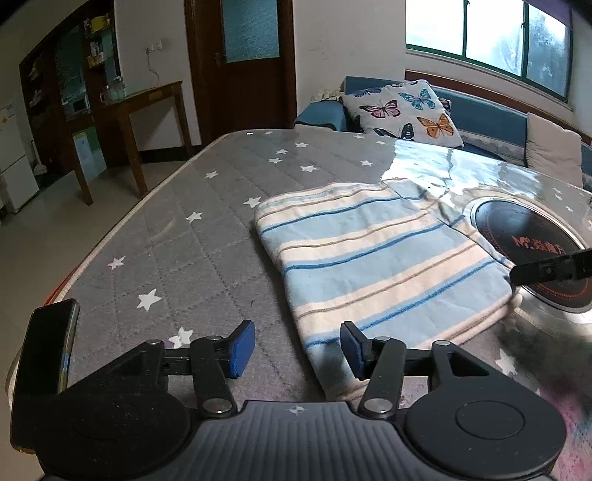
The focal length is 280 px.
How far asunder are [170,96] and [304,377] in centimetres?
231.2

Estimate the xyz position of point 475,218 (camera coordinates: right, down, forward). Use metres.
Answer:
(0.252, -0.065, 0.330)

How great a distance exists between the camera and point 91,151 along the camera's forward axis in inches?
114.53

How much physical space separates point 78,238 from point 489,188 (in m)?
2.202

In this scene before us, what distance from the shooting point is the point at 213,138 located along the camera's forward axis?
85.13 inches

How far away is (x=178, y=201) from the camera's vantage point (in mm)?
364

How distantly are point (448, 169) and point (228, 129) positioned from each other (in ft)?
7.103

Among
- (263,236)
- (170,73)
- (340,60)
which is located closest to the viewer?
(263,236)

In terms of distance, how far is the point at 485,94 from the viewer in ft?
5.046

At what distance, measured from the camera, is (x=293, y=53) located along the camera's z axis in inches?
60.30

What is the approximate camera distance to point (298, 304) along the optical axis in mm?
204

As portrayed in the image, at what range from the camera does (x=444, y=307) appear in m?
0.193

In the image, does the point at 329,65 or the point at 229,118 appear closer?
the point at 329,65

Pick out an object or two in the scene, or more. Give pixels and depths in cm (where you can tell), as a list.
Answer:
- dark phone (48, 355)
- wooden side table (138, 100): 140.6 cm
- butterfly cushion (403, 107): 129.1 cm

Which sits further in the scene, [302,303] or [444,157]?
[444,157]

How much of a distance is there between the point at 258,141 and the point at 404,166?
1.014ft

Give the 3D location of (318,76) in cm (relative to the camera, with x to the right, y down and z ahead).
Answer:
(14.4, -133.9, 162.8)

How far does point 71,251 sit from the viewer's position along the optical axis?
4.595ft
